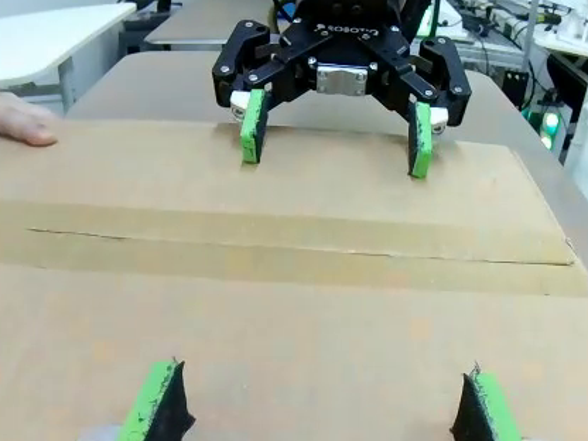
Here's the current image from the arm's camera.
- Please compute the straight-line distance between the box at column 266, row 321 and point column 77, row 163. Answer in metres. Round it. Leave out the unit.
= 0.17
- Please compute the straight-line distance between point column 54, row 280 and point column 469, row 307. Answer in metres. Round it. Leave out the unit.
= 0.16
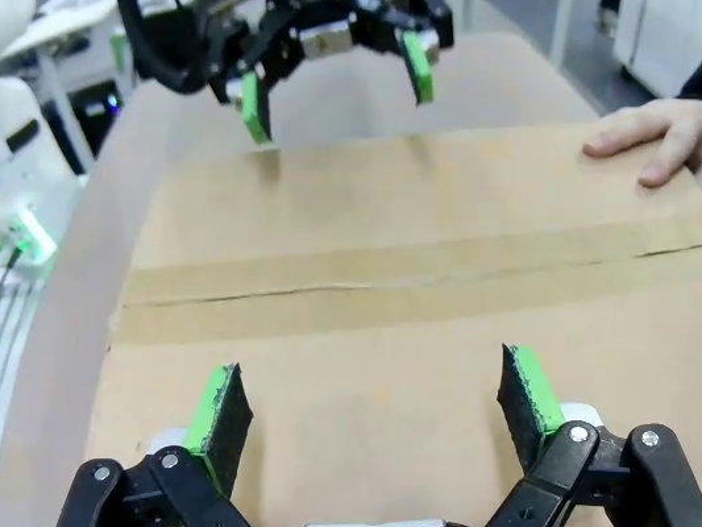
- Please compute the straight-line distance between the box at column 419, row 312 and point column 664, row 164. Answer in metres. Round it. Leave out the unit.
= 0.19
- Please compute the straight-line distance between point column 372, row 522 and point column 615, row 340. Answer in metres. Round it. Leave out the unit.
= 0.12
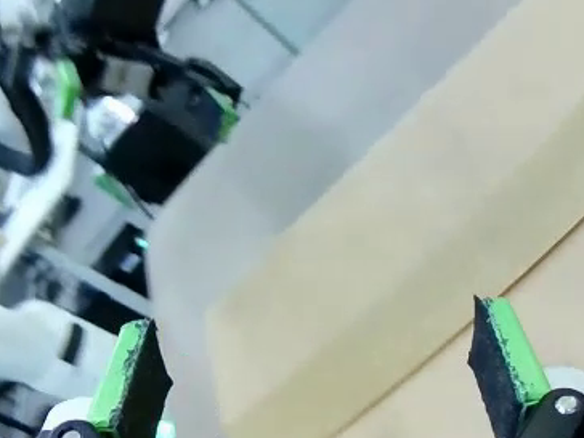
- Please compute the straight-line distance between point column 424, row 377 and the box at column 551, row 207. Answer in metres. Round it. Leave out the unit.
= 0.09
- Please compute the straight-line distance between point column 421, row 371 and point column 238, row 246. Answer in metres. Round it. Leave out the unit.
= 0.39
